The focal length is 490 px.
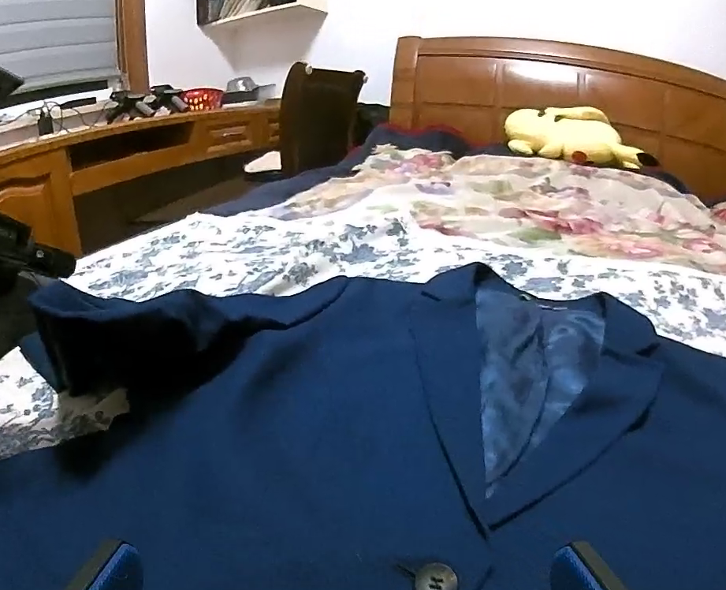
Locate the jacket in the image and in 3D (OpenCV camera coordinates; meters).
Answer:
(319,468), at (-0.021, 0.084, 0.229)

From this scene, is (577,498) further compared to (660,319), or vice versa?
(660,319)

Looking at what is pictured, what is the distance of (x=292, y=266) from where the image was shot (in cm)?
56.1

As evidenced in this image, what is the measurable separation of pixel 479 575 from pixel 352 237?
1.699ft

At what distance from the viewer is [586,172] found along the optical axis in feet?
4.166

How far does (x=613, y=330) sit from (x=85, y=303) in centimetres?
39.8

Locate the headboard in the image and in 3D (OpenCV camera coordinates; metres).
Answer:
(579, 74), at (0.723, -0.793, 1.452)

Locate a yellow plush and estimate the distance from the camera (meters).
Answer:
(571, 133), 1.353 meters

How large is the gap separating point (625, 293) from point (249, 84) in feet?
6.253

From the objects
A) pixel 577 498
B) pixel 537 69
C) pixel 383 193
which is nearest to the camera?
pixel 577 498

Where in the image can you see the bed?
[272, 248]

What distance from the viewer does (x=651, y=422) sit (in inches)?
11.07

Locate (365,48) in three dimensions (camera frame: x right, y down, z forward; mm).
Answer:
(17, -1003, 1805)

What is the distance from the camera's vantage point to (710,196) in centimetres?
130.5

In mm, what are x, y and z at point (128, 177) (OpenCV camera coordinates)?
(-641, -359, 1252)

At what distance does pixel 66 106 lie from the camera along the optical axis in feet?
4.343

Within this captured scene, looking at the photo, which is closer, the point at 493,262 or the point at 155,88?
the point at 493,262

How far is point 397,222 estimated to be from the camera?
70.5cm

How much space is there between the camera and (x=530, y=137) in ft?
4.613

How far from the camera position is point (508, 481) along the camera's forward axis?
0.229 meters

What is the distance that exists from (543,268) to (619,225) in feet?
1.465

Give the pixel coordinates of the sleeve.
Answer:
(138,334)
